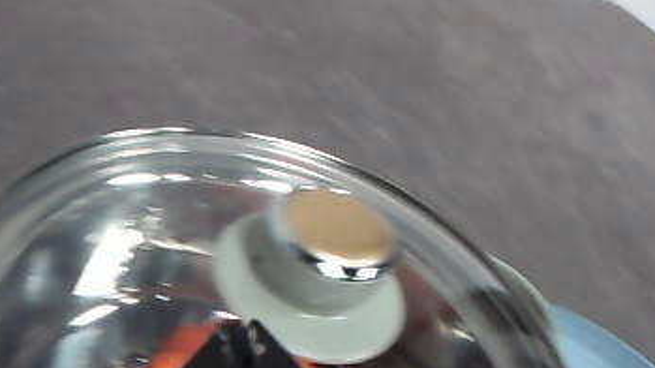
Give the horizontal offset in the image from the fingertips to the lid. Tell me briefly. 0.2 cm to the right, roughly.
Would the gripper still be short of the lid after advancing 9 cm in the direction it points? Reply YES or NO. YES
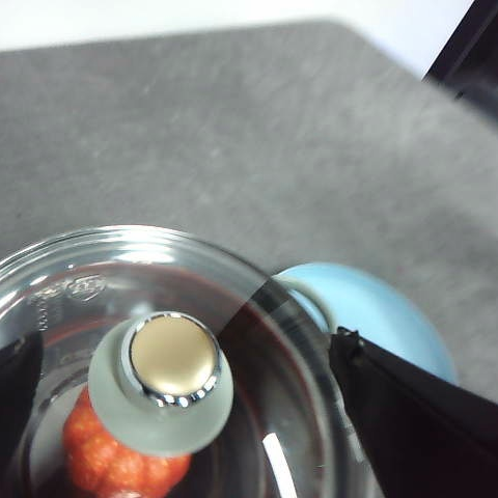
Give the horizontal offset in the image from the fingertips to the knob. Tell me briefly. 1.1 cm to the left, roughly.
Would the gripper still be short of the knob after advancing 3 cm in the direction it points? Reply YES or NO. YES
